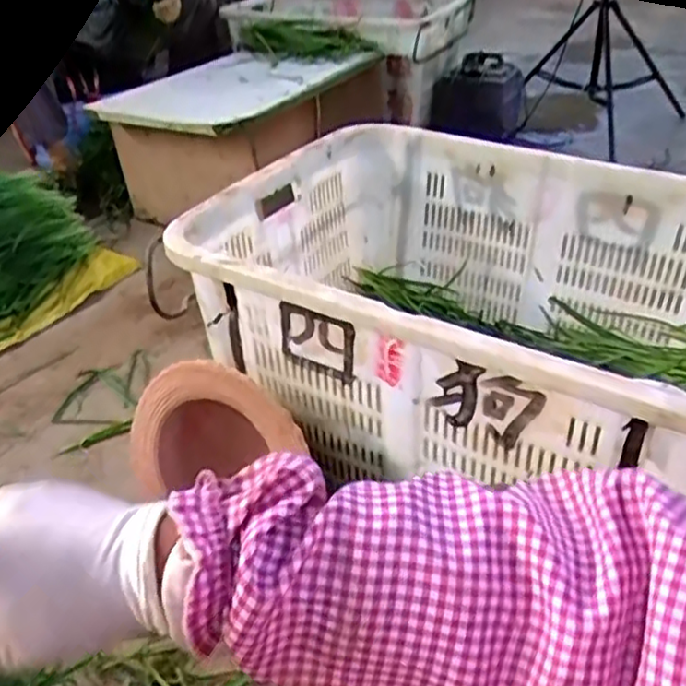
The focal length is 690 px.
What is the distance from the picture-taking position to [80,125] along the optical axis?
1.76 metres

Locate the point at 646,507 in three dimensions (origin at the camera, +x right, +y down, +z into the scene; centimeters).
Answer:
(12.8, 6.9, 29.0)

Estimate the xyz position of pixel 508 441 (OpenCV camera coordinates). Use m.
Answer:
(0.160, 0.095, 0.666)

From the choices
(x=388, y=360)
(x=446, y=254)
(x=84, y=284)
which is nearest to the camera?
(x=388, y=360)

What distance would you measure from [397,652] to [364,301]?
39.9 centimetres

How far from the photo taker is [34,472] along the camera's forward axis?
3.228 ft

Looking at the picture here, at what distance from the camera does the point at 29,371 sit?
1.17 metres

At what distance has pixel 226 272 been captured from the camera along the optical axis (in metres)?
0.73

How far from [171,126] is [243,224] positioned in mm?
561

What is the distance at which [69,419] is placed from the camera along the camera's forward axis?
105.3cm

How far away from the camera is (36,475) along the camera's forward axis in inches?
38.65

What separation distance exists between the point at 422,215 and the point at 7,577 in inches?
35.62

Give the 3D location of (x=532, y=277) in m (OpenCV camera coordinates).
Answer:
(0.284, -0.099, 1.033)

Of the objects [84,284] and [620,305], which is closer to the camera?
[620,305]

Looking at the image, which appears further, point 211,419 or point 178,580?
point 211,419

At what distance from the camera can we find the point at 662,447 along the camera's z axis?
595 millimetres

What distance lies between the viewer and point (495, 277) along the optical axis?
107.0 centimetres

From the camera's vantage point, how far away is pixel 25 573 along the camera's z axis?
26.1cm

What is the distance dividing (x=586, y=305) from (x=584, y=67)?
0.98 m

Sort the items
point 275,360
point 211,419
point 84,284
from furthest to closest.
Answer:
1. point 84,284
2. point 211,419
3. point 275,360

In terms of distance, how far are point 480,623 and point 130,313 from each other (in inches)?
43.57

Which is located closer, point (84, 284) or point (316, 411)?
point (316, 411)

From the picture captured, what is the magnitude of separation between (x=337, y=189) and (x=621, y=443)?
0.60m
